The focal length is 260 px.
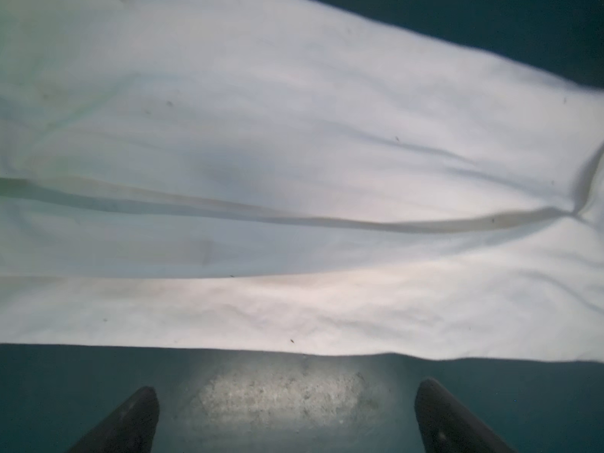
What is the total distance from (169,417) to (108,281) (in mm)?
94

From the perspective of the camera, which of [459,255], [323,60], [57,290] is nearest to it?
[57,290]

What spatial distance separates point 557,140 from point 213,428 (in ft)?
1.087

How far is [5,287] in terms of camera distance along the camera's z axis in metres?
0.137

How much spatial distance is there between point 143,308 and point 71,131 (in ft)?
0.363

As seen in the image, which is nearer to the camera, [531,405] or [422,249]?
[422,249]

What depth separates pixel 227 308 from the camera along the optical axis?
0.167m

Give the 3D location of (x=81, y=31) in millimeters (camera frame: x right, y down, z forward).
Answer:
(-133, -110, 147)

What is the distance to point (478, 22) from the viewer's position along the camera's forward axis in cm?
21.4

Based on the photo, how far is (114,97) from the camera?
15.1cm

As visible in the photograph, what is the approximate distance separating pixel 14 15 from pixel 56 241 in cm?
12.4

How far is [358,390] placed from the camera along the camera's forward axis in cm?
19.1

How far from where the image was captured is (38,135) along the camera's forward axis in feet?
0.461

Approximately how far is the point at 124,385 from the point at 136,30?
211 mm

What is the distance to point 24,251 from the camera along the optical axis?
0.457 feet

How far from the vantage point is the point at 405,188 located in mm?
196

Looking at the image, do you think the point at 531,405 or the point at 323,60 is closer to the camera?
the point at 323,60

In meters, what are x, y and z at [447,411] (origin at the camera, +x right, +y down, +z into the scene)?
(0.042, 0.050, 0.076)

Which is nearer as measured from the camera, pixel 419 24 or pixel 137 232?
pixel 137 232

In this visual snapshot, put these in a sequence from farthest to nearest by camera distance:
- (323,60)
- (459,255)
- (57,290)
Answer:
(459,255), (323,60), (57,290)

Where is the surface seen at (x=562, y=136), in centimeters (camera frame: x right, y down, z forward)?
(20.6, -6.6, 22.4)

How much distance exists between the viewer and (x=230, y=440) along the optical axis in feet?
0.553

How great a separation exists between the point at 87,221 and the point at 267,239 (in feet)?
0.371
